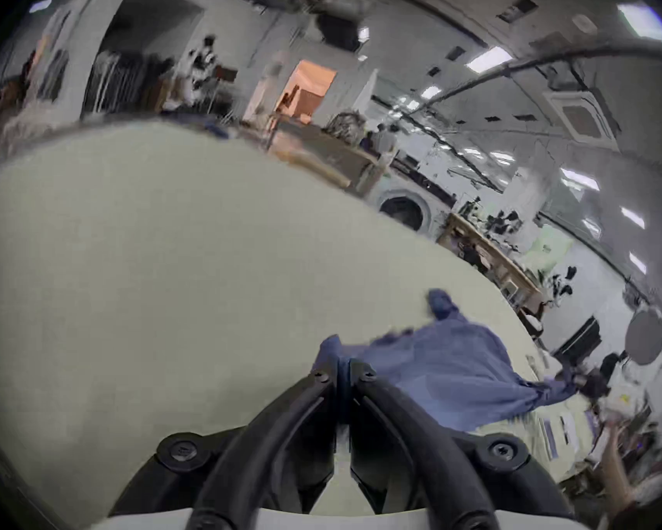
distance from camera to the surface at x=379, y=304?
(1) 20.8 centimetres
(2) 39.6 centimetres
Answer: (2) 39.6 centimetres
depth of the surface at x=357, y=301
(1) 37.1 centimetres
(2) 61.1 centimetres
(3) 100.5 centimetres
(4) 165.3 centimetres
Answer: (1) 37.1 centimetres
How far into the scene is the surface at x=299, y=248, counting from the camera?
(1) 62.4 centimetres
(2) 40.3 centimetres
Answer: (2) 40.3 centimetres
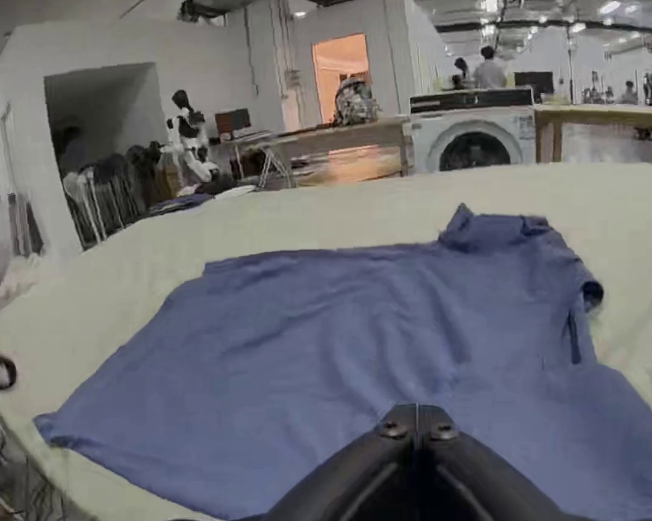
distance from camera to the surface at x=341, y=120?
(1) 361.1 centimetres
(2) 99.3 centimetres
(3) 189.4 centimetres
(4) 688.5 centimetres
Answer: (3) 189.4 centimetres
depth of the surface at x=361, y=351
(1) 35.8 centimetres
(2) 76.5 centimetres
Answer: (1) 35.8 centimetres
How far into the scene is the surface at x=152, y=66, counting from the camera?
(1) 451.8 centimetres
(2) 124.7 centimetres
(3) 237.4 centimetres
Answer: (1) 451.8 centimetres
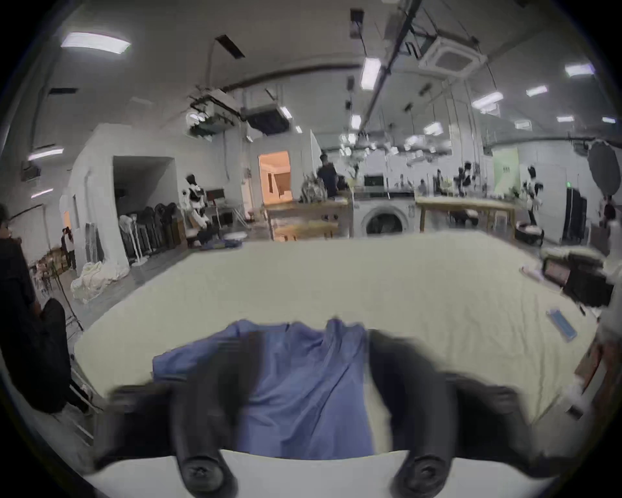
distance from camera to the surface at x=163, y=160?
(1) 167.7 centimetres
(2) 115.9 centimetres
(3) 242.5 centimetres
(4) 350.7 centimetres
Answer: (4) 350.7 centimetres
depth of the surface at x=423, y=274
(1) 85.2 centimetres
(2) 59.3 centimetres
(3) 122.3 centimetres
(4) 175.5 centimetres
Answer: (2) 59.3 centimetres
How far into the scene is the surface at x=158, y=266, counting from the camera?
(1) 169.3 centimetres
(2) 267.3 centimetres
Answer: (2) 267.3 centimetres
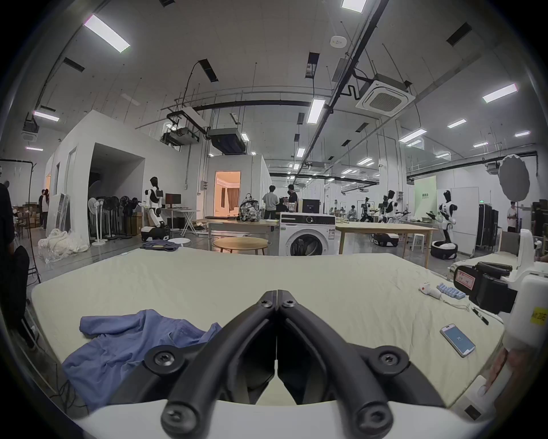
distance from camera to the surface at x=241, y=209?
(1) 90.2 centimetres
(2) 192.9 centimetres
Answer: (2) 192.9 centimetres
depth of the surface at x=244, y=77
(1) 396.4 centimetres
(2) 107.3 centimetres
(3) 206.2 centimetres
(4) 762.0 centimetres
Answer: (1) 396.4 centimetres
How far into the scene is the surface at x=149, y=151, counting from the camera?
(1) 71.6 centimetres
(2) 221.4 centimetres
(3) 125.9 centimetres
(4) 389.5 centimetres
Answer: (4) 389.5 centimetres
